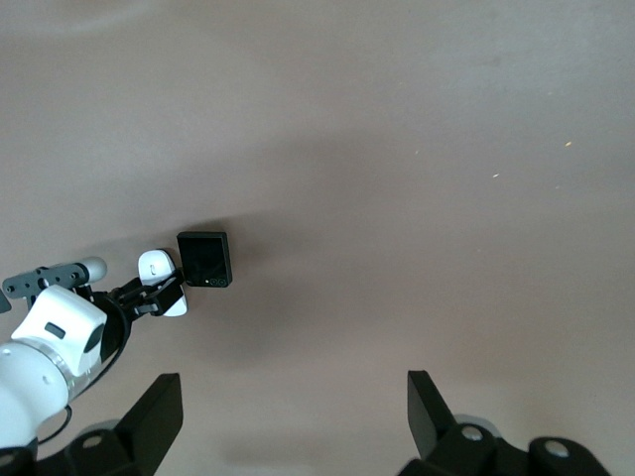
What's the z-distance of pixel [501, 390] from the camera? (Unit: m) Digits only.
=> 0.556
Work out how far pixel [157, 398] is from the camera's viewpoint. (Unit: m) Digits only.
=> 0.129
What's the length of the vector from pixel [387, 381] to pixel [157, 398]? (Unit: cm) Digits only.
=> 51.3
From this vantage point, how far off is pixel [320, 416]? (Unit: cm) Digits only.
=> 63.5
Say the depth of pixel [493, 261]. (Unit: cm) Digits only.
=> 49.6
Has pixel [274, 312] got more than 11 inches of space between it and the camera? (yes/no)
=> yes
